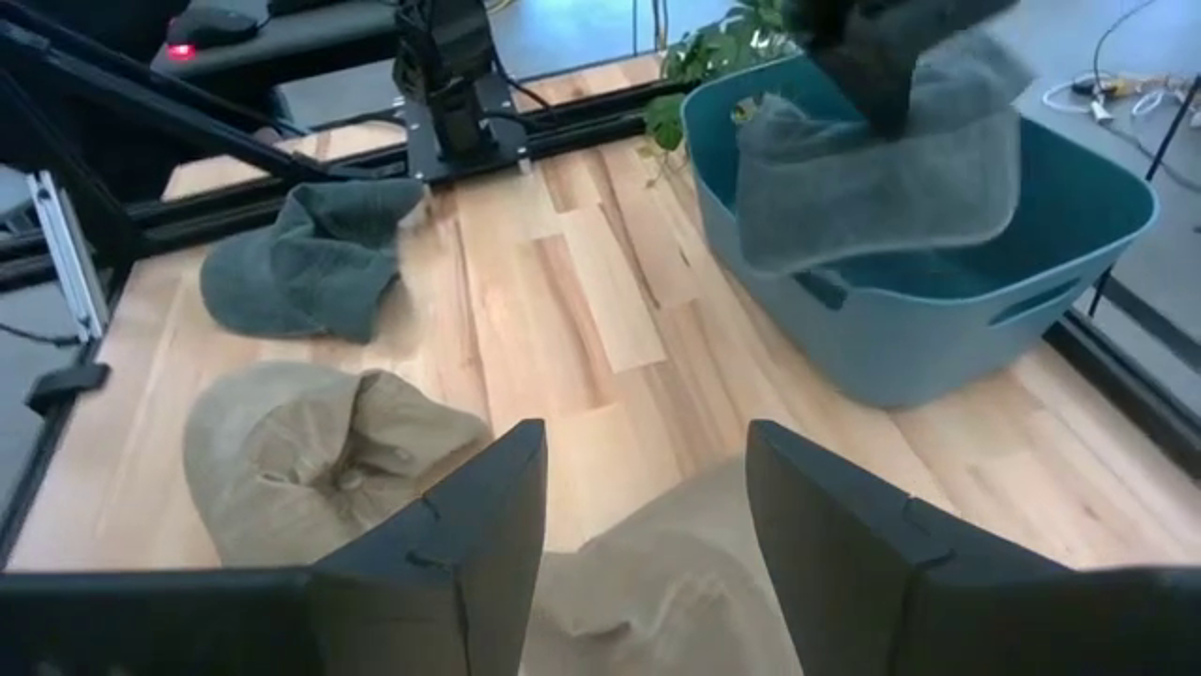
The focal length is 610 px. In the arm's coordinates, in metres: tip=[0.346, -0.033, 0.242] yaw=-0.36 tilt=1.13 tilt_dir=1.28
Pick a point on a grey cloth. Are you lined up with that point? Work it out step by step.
Grey cloth: at (882, 179)
Where the gripper would land if it went straight down: below the picture
Gap right in the picture ≈ 0.117 m
Gap up in the picture ≈ 0.195 m
Picture right, in the arm's axes = (cos(yaw), sin(yaw)) = (cos(-0.36), sin(-0.36)) = (0.936, -0.352)
Picture up, in the arm's axes = (-sin(yaw), cos(yaw)) = (0.352, 0.936)
Move = gap right * picture right + gap up * picture up = 0.117 * (0.936, -0.352) + 0.195 * (0.352, 0.936) = (0.178, 0.141) m
New position = tip + move = (0.346, -0.033) + (0.178, 0.141) = (0.524, 0.108) m
Distance to move = sqrt(0.178^2 + 0.141^2) = 0.227 m
Lined up (within 0.02 m)? 0.227 >= 0.02, so no
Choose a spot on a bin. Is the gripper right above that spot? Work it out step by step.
Bin: at (1051, 245)
Where the gripper would land if it went straight down: below the picture
Gap right in the picture ≈ 0.265 m
Gap up in the picture ≈ 0.257 m
Picture right, in the arm's axes = (cos(yaw), sin(yaw)) = (cos(-0.36), sin(-0.36)) = (0.936, -0.352)
Picture up, in the arm's axes = (-sin(yaw), cos(yaw)) = (0.352, 0.936)
Move = gap right * picture right + gap up * picture up = 0.265 * (0.936, -0.352) + 0.257 * (0.352, 0.936) = (0.339, 0.147) m
New position = tip + move = (0.346, -0.033) + (0.339, 0.147) = (0.685, 0.114) m
Distance to move = sqrt(0.339^2 + 0.147^2) = 0.369 m
Lined up (within 0.02 m)? 0.369 >= 0.02, so no
